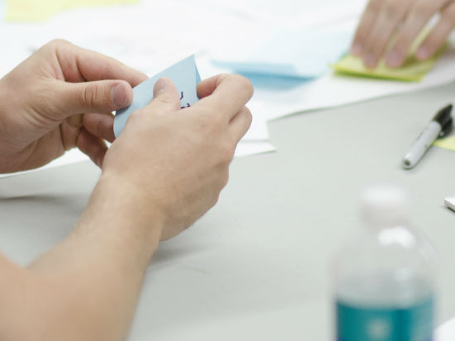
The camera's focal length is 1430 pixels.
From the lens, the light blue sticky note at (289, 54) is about 112 centimetres away.
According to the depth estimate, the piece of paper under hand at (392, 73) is 109 centimetres from the camera.
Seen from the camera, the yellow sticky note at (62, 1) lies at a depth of 128 centimetres.
